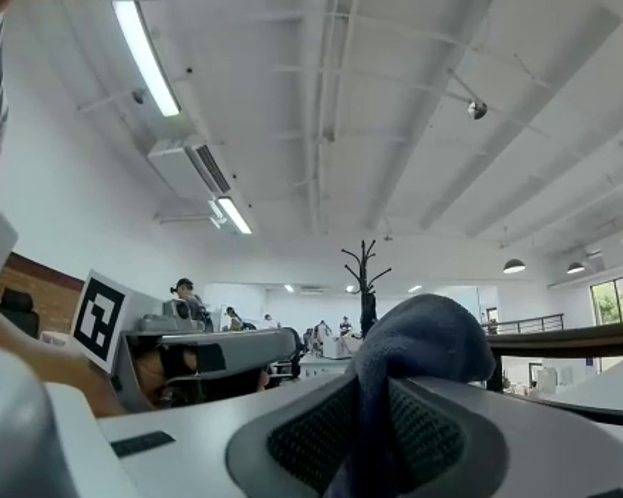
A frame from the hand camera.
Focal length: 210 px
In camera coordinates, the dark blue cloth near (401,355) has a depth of 0.3 feet.
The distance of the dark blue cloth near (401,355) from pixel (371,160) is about 13.8 feet.
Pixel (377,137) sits 10.9 feet from the camera.
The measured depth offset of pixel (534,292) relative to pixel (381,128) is 3.8 feet.
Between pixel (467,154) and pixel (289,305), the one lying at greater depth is pixel (289,305).
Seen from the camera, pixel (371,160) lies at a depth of 12.4 feet.
